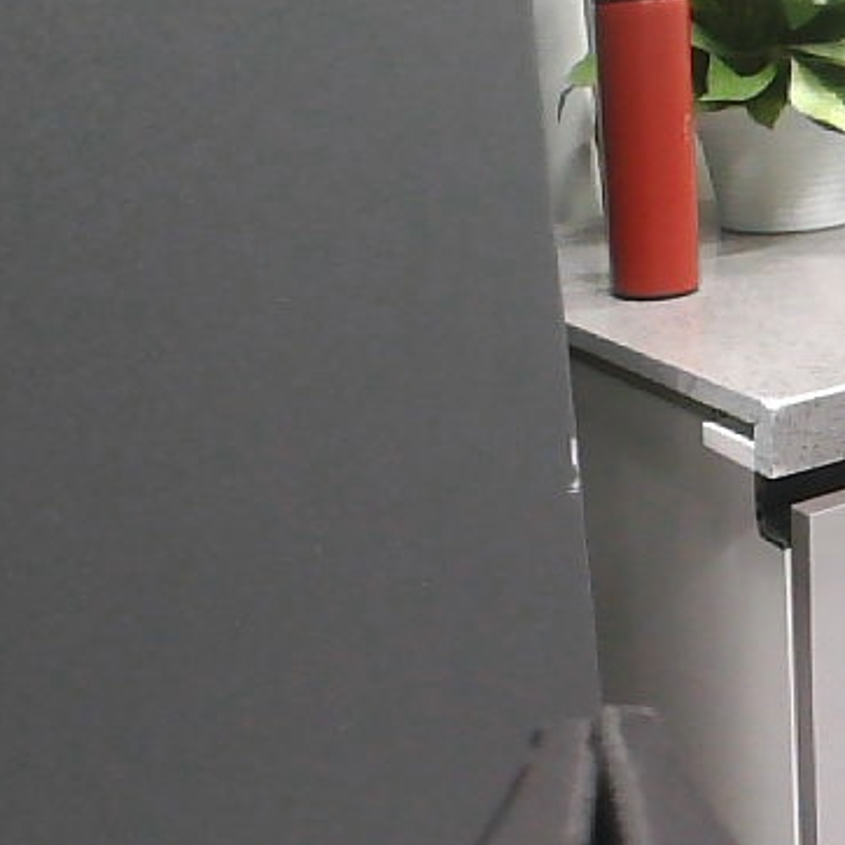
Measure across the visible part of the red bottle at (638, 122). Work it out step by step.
True span ≈ 7.0 cm
Endpoints: (600, 125), (691, 120)
Span in pixels = sqrt((691 - 600)^2 + (125 - 120)^2) = 91 px
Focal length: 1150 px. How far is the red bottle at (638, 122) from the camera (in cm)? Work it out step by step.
Depth = focal length * true span / span in pixels = 1150 * 7.0 / 91 = 88.5 cm
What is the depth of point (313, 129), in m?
0.45
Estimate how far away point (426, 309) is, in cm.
48.9
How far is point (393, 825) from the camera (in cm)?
52.6
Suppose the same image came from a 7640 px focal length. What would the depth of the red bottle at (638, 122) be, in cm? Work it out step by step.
Depth = focal length * true span / span in pixels = 7640 * 7.0 / 91 = 587.7 cm
